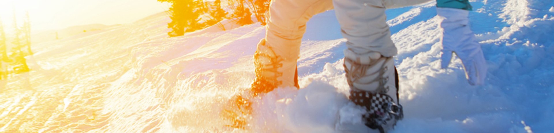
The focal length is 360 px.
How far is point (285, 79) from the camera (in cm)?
141.2
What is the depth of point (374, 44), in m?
1.069
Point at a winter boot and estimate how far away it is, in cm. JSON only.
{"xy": [263, 83], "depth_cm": 141.1}
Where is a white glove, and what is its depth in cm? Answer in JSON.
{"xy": [461, 44], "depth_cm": 128.9}
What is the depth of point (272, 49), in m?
1.408
